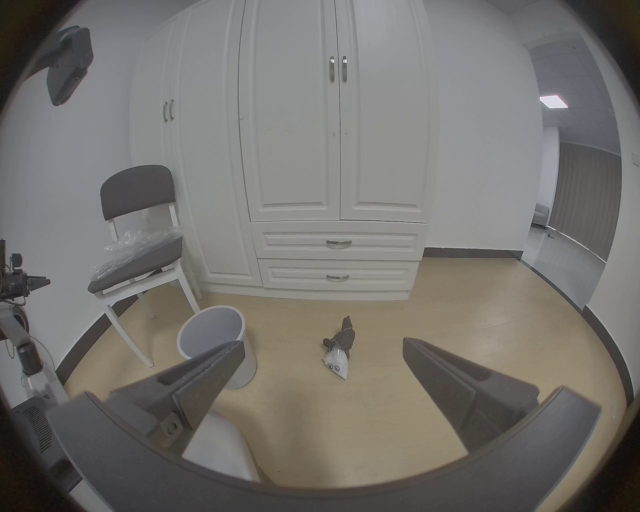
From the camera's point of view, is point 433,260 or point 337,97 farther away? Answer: Point 433,260.
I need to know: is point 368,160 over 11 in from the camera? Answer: Yes.
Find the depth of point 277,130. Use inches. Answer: 22.1 in.
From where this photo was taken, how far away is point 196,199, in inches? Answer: 27.9 in.
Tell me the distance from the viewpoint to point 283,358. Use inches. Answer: 24.4 in.
